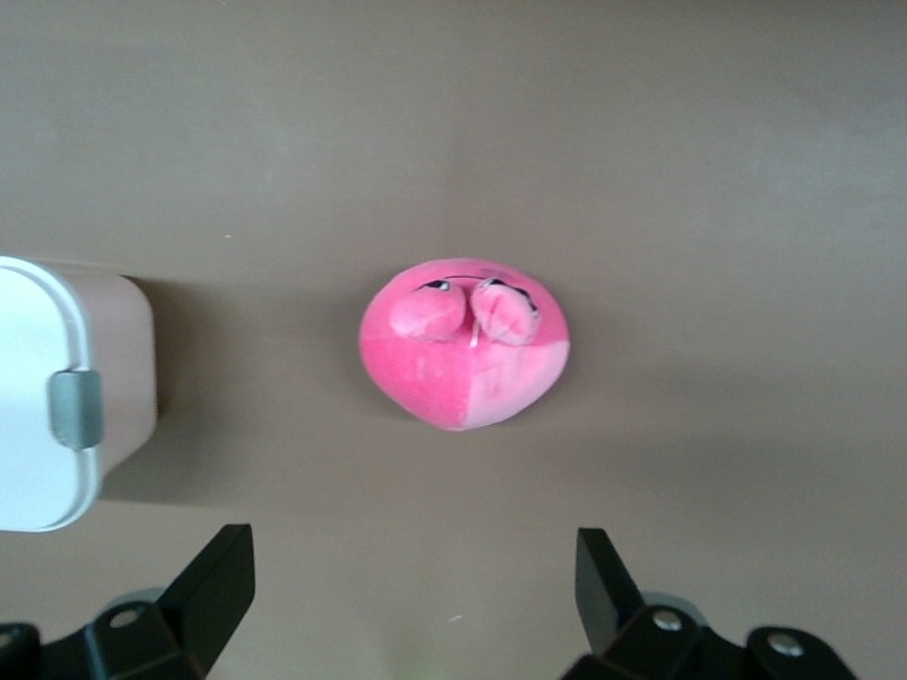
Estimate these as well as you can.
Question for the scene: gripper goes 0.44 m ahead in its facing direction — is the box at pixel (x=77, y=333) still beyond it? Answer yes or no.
no

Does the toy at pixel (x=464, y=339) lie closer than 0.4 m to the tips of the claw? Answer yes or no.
yes

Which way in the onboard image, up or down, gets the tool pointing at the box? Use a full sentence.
In this camera frame, the fingers aim at the box once they move up.

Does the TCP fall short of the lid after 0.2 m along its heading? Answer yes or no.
yes

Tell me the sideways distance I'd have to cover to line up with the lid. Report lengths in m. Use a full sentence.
I need to move sideways to line up with the lid, and the move is 0.312 m left.

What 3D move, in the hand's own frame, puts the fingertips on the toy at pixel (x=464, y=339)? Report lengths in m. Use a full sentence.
The fingertips will meet the toy at pixel (x=464, y=339) after a gripper-frame move of 0.019 m right, 0.031 m up and 0.273 m forward.

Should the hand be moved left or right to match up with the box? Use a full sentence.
Compared with the jaws, the box is off to the left.

